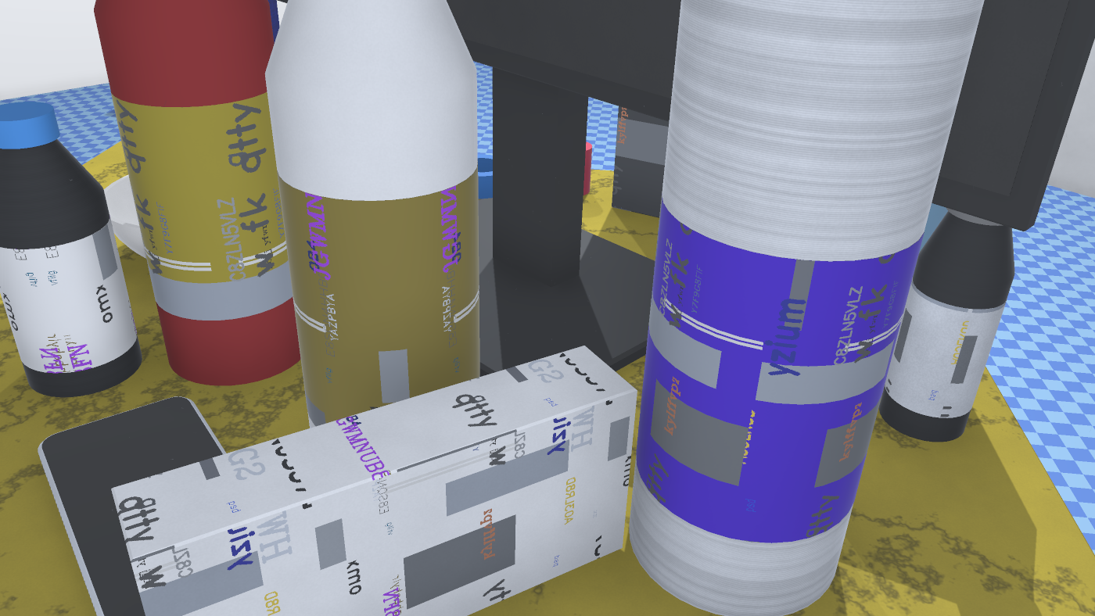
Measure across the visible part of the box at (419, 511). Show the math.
True span ≈ 17.8 cm
Endpoints: (140, 596), (631, 448)
Span in pixels = √((631 - 140)² + (596 - 448)²) = 513 px
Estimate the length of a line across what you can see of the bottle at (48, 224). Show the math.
True span ≈ 14.7 cm
Endpoints: (20, 102), (87, 394)
Span in pixels = √((87 - 20)² + (394 - 102)²) = 300 px
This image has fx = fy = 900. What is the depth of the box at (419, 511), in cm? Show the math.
Depth = focal length × true span / span in pixels = 900 × 17.8 / 513 = 31.2 cm
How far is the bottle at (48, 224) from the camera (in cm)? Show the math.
Depth = focal length × true span / span in pixels = 900 × 14.7 / 300 = 44.1 cm
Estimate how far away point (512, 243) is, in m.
0.571
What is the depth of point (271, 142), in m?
0.433
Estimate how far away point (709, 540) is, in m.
0.333
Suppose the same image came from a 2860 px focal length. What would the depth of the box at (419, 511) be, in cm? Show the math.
Depth = focal length × true span / span in pixels = 2860 × 17.8 / 513 = 99.2 cm
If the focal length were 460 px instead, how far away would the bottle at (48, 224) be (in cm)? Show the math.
Depth = focal length × true span / span in pixels = 460 × 14.7 / 300 = 22.5 cm
